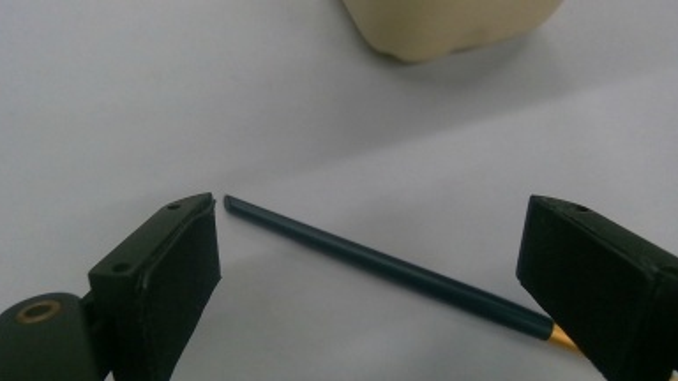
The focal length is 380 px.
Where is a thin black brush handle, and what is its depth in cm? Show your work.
Pixel: (472, 298)
Edges: (224, 204), (552, 330)
Size in the image = sqrt((552 - 224)^2 + (330 - 204)^2) = 351 px
True size: about 11.2 cm
Depth = focal length * true size / size in the image = 380 * 11.2 / 351 = 12.1 cm
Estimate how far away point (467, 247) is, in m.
0.13
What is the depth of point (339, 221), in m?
0.13
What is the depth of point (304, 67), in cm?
15.4
